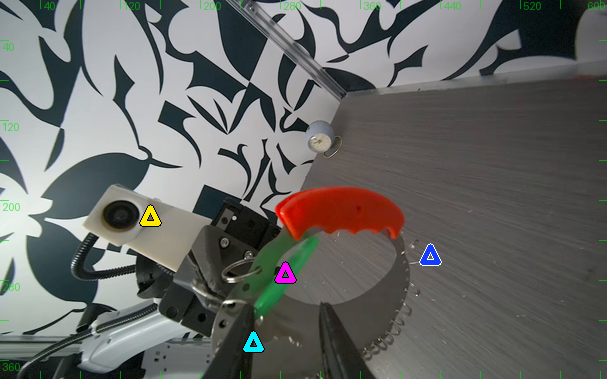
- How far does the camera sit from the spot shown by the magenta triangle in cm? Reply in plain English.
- Estimated at 11cm.
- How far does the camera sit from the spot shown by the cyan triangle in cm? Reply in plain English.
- Looks like 8cm.
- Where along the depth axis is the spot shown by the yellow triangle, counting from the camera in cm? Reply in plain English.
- Roughly 17cm.
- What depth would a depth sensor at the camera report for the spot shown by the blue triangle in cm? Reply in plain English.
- 37cm or so.
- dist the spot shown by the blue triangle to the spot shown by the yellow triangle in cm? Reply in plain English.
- ~42cm
